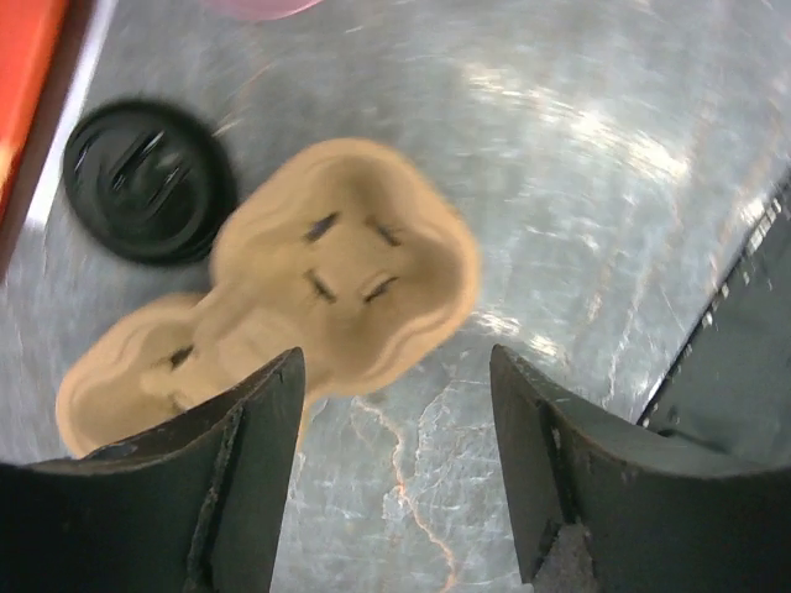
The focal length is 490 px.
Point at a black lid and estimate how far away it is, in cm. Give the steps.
Pixel: (150, 184)
Edges: (108, 249), (185, 113)
Size in pixels = √((185 − 108)² + (249 − 113)²) = 156 px
Real size ≈ 8.2 cm
Distance = focal length × real size ÷ size in pixels = 490 × 8.2 ÷ 156 = 25.8 cm
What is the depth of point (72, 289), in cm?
27.2
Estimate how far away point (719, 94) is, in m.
0.26
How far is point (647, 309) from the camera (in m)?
0.29
